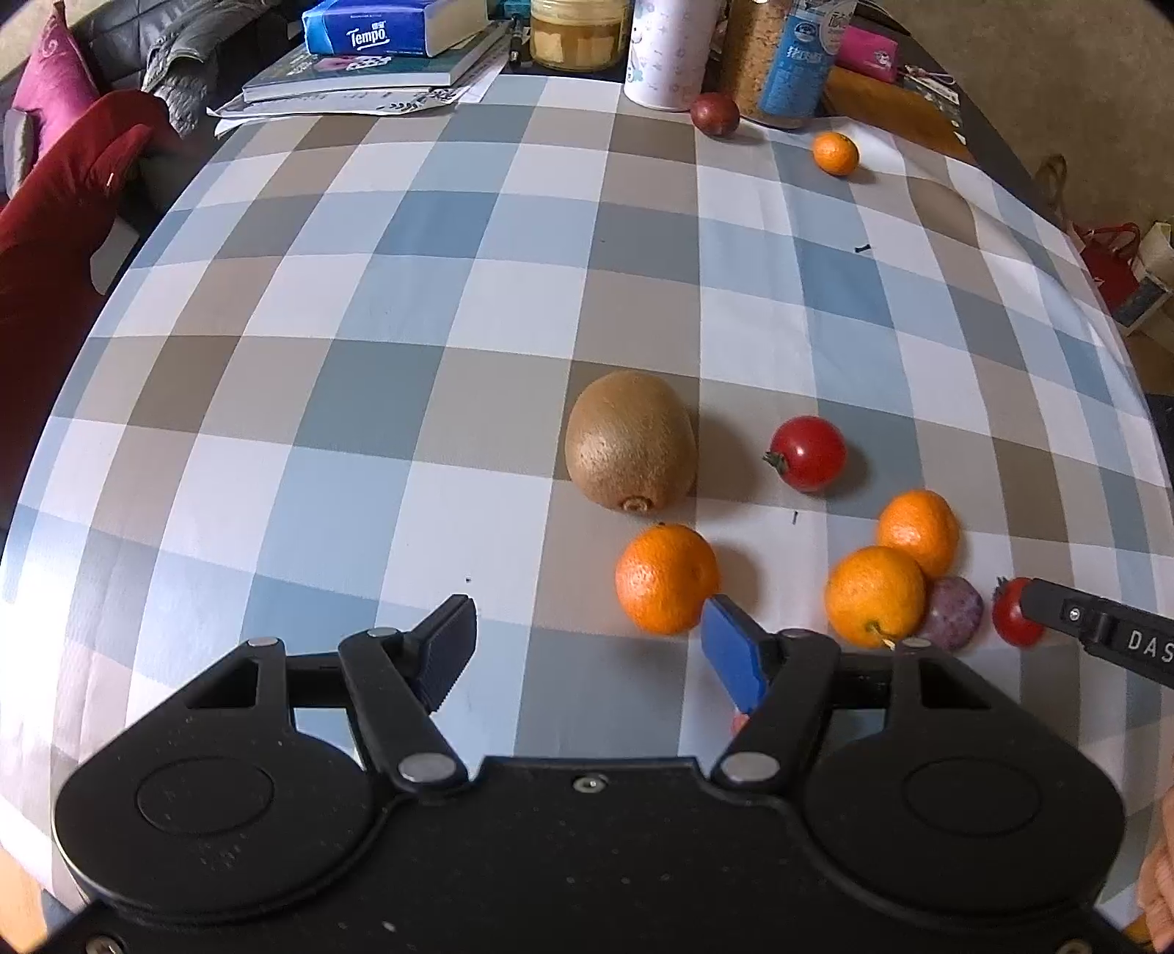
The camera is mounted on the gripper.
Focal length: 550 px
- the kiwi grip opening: 4.9 centimetres
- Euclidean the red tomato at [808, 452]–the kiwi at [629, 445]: 8.3 centimetres
